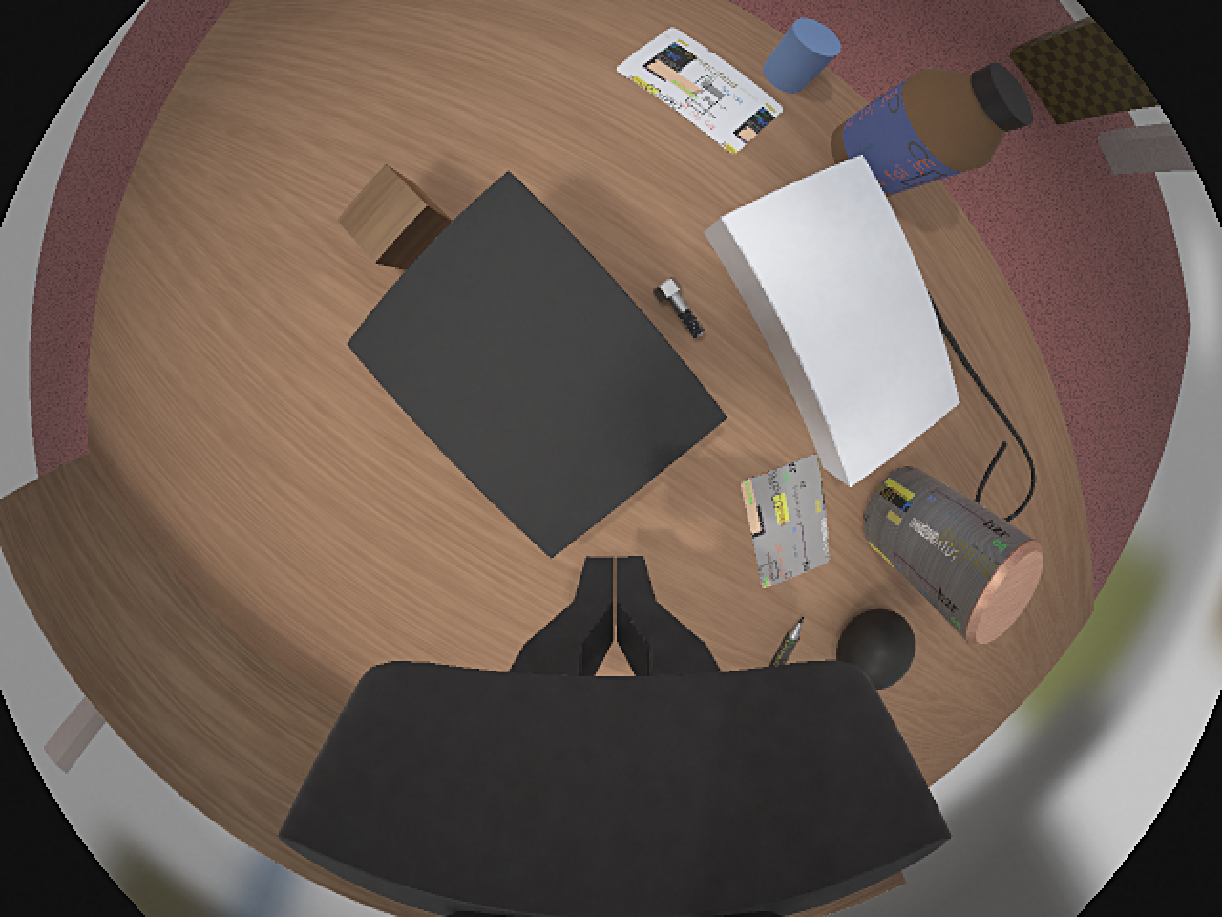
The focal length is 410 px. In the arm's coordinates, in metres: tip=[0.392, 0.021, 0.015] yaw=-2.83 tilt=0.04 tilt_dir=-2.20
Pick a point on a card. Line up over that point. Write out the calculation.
Card: at (787, 520)
Spot straight below the gripper: (610, 508)
Error right in the image ≈ 0.114 m
Error up in the image ≈ -0.040 m
Image right, in the arm's axes = (cos(yaw), sin(yaw)) = (cos(-2.83), sin(-2.83)) = (-0.952, -0.307)
Image up, in the arm's axes = (-sin(yaw), cos(yaw)) = (0.307, -0.952)
Move = error right · image right + error up · image up = 0.114 · (-0.952, -0.307) + (-0.040) · (0.307, -0.952) = (-0.121, 0.003) m
Goal = tip + move = (0.392, 0.021) + (-0.121, 0.003) = (0.271, 0.024) m
Distance to move = √((-0.121)² + 0.003²) = 0.121 m
Lined up already (within 0.02 m)? 0.121 ≥ 0.02, so no
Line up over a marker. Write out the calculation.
Marker: at (787, 644)
Spot straight below the gripper: (610, 508)
Error right in the image ≈ 0.135 m
Error up in the image ≈ -0.145 m
Image right, in the arm's axes = (cos(yaw), sin(yaw)) = (cos(-2.83), sin(-2.83)) = (-0.952, -0.307)
Image up, in the arm's axes = (-sin(yaw), cos(yaw)) = (0.307, -0.952)
Move = error right · image right + error up · image up = 0.135 · (-0.952, -0.307) + (-0.145) · (0.307, -0.952) = (-0.173, 0.097) m
Goal = tip + move = (0.392, 0.021) + (-0.173, 0.097) = (0.219, 0.118) m
Distance to move = √((-0.173)² + 0.097²) = 0.198 m
Lined up already (within 0.02 m)? 0.198 ≥ 0.02, so no
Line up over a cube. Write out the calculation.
Cube: at (394, 220)
Spot straight below the gripper: (610, 508)
Error right in the image ≈ -0.100 m
Error up in the image ≈ 0.134 m
Image right, in the arm's axes = (cos(yaw), sin(yaw)) = (cos(-2.83), sin(-2.83)) = (-0.952, -0.307)
Image up, in the arm's axes = (-sin(yaw), cos(yaw)) = (0.307, -0.952)
Move = error right · image right + error up · image up = -0.100 · (-0.952, -0.307) + 0.134 · (0.307, -0.952) = (0.136, -0.097) m
Goal = tip + move = (0.392, 0.021) + (0.136, -0.097) = (0.528, -0.076) m
Distance to move = √(0.136² + (-0.097)²) = 0.167 m
Lined up already (within 0.02 m)? 0.167 ≥ 0.02, so no
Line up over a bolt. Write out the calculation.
Bolt: at (678, 304)
Spot straight below the gripper: (610, 508)
Error right in the image ≈ 0.035 m
Error up in the image ≈ 0.087 m
Image right, in the arm's axes = (cos(yaw), sin(yaw)) = (cos(-2.83), sin(-2.83)) = (-0.952, -0.307)
Image up, in the arm's axes = (-sin(yaw), cos(yaw)) = (0.307, -0.952)
Move = error right · image right + error up · image up = 0.035 · (-0.952, -0.307) + 0.087 · (0.307, -0.952) = (-0.007, -0.094) m
Goal = tip + move = (0.392, 0.021) + (-0.007, -0.094) = (0.385, -0.073) m
Distance to move = √((-0.007)² + (-0.094)²) = 0.094 m
Lined up already (within 0.02 m)? 0.094 ≥ 0.02, so no
